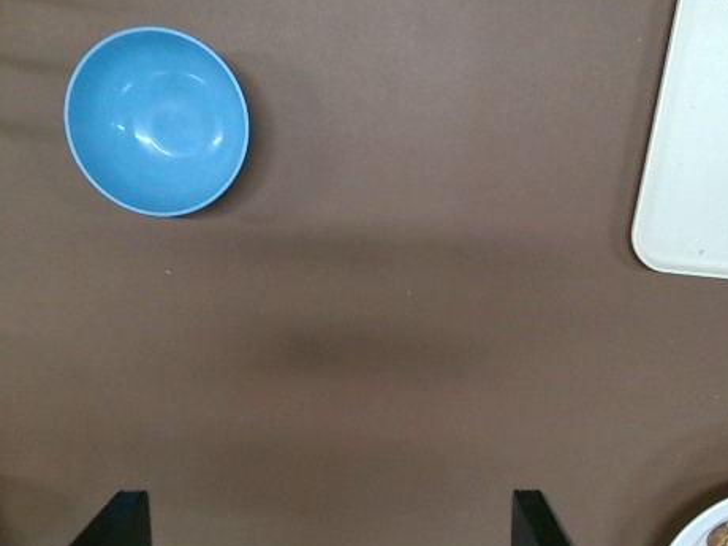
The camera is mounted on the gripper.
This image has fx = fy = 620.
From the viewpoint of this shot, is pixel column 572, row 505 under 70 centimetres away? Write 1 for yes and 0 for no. 1
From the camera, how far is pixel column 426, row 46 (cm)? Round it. ~48 centimetres.
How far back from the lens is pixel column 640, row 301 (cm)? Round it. ~52 centimetres.
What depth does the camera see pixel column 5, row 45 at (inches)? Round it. ~19 inches.
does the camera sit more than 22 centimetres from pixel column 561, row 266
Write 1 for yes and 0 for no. 1
